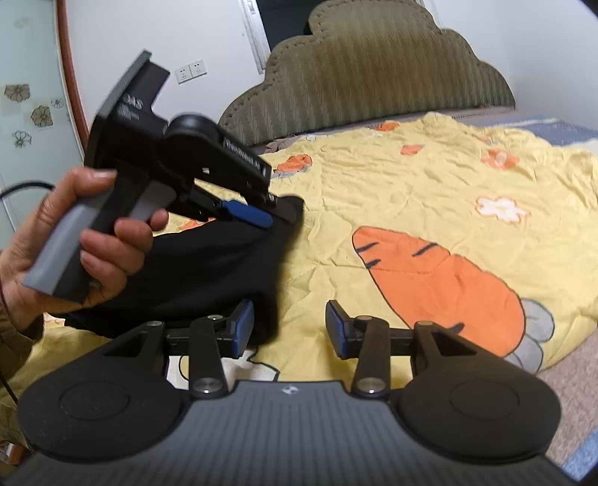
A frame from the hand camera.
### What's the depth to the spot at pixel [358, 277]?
244 mm

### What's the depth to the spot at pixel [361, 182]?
448 mm

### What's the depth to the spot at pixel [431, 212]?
312 mm

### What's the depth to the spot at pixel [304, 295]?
238 mm

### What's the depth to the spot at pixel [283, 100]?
1327 mm

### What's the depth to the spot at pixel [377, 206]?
361 mm

